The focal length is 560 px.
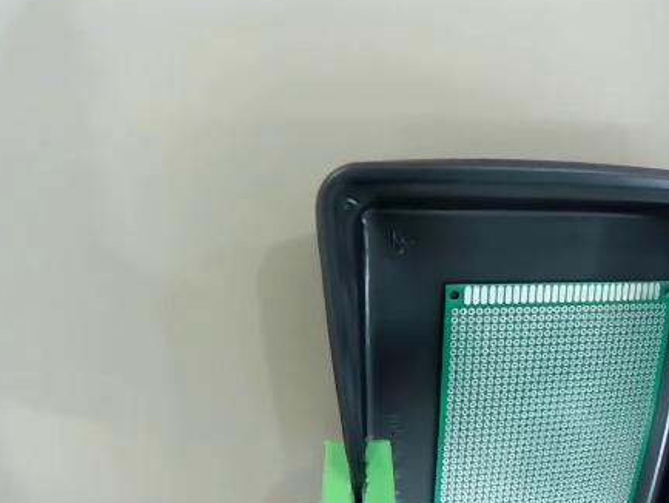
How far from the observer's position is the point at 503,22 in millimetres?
147

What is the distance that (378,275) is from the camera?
0.515ft

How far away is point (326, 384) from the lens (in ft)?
0.54

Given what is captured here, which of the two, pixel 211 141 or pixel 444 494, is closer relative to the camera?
pixel 211 141

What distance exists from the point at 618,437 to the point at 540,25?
0.457 feet

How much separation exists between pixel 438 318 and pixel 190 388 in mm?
78

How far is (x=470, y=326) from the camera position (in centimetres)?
16.1

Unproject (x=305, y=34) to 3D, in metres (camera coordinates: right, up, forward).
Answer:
(-0.008, 0.060, 0.147)

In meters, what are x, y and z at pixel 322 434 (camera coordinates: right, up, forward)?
(-0.004, -0.057, 0.168)

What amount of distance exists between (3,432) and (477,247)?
0.17 meters

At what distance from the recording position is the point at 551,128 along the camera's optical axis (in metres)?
0.15

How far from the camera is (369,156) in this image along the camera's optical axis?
153 millimetres

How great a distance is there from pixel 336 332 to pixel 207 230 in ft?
0.17

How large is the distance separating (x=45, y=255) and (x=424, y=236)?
114mm

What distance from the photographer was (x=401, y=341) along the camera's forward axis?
161mm

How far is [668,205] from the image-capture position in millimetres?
149

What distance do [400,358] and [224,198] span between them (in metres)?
0.07

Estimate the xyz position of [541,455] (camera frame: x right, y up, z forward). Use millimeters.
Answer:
(70, -68, 170)

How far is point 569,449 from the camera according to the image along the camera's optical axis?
0.17m
